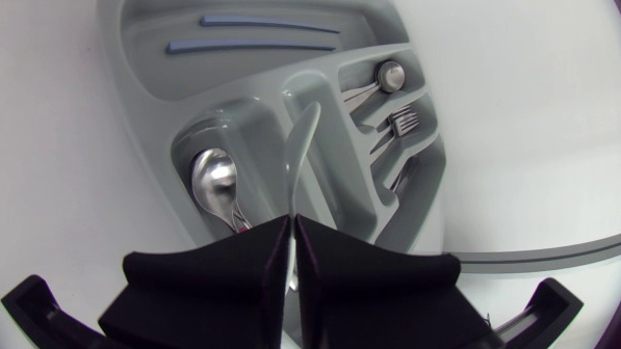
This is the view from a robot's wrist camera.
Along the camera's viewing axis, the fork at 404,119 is 319mm out.
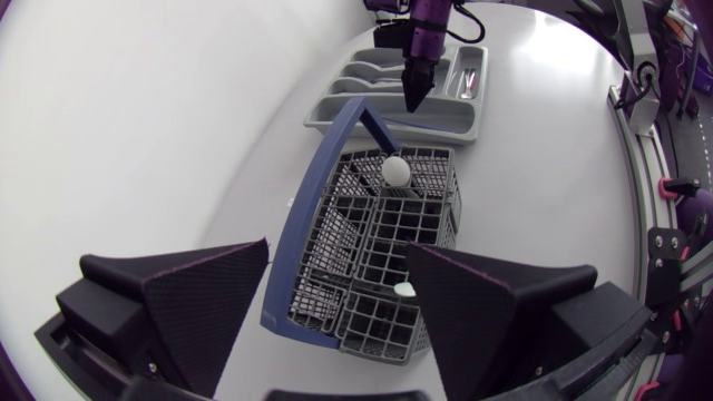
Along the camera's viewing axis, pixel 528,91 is 365mm out.
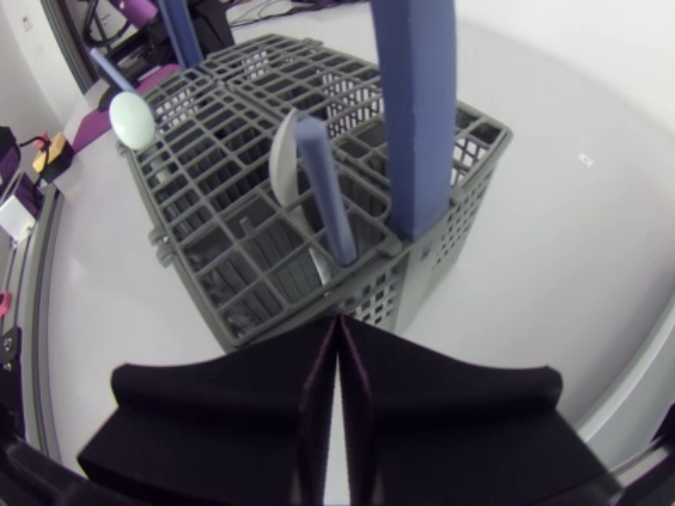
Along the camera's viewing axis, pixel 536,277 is 208mm out.
